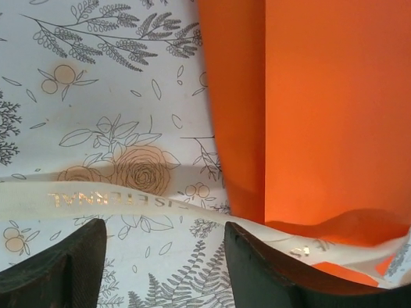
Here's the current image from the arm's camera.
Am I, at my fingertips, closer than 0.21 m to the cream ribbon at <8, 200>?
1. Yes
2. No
1. Yes

